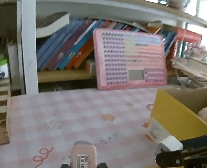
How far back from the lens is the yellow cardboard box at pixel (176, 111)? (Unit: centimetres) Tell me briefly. Along the camera's viewing axis, the yellow cardboard box at pixel (176, 111) is 33.8 cm out.
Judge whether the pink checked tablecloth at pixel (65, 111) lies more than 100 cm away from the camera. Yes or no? no
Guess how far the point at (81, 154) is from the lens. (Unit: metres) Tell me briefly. Looking through the camera, the point at (81, 154) is about 0.140 m away.
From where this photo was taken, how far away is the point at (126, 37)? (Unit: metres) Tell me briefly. Measured from the camera, the point at (126, 37) is 0.684 m away.
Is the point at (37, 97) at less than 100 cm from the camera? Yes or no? yes
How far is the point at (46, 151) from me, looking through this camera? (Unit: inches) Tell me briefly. The point at (46, 151) sits 13.1 in from the camera.
